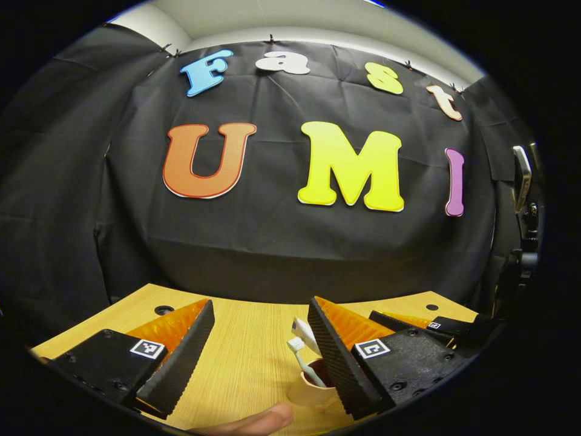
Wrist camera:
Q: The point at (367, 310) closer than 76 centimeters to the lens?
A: yep
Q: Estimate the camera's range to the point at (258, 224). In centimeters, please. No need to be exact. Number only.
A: 50
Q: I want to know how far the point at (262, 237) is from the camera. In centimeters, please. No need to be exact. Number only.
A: 49
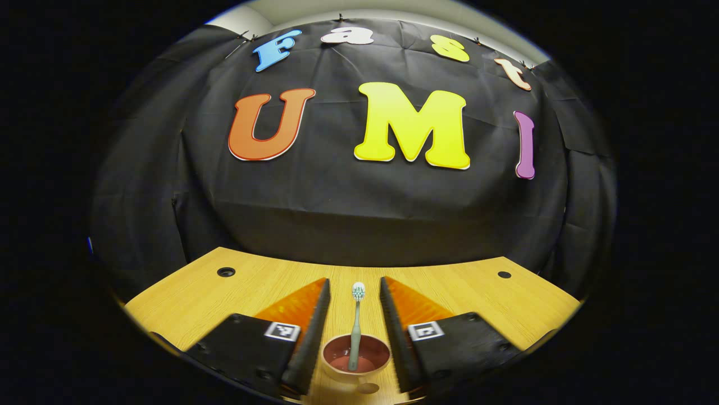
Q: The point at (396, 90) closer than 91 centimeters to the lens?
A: yep
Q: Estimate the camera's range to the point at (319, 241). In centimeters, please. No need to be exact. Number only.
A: 46
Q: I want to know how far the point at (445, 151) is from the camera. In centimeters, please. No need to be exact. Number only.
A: 45
